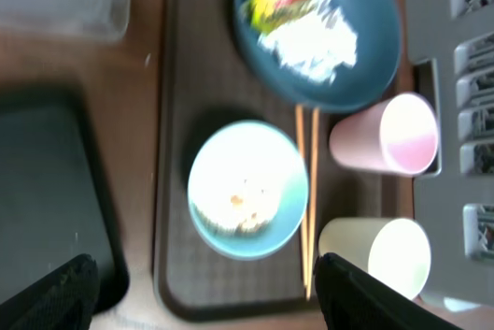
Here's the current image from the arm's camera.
As the crow flies, the bowl at (249, 150) to the pink cup at (384, 141) is 124 millimeters.
The width of the pink cup at (384, 141) is 69 millimeters.
The camera is separated from the bowl at (249, 150) by 308 millimeters.
